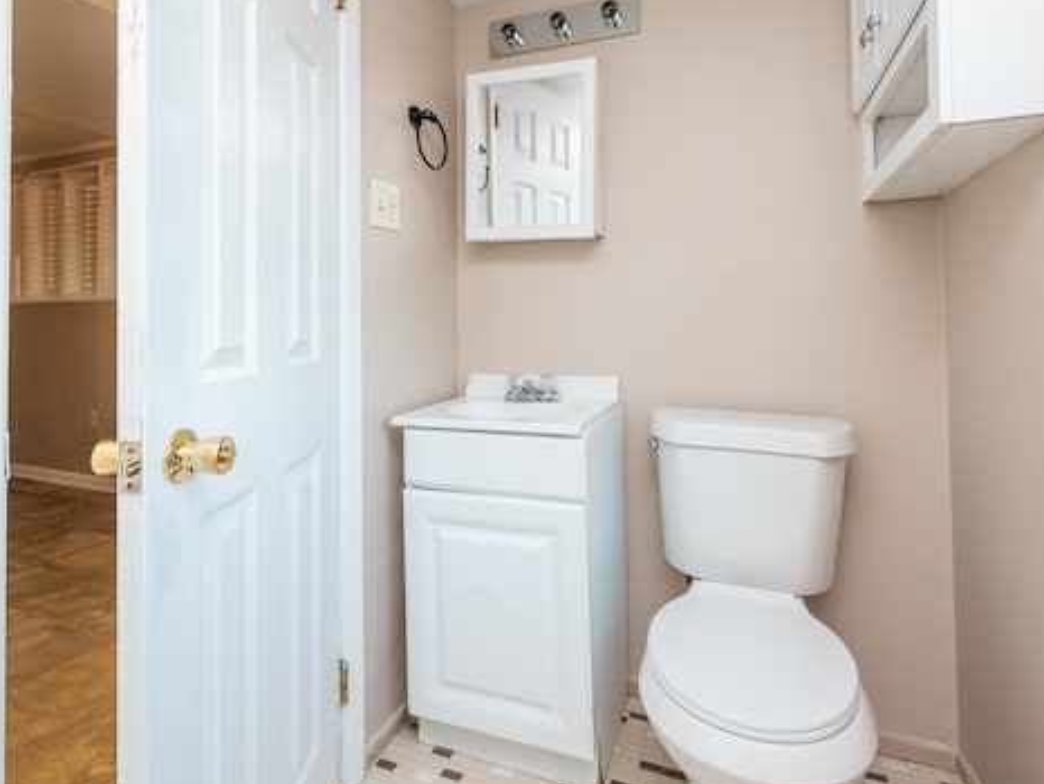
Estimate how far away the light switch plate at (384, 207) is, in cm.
146.5
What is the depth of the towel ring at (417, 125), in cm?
163.6
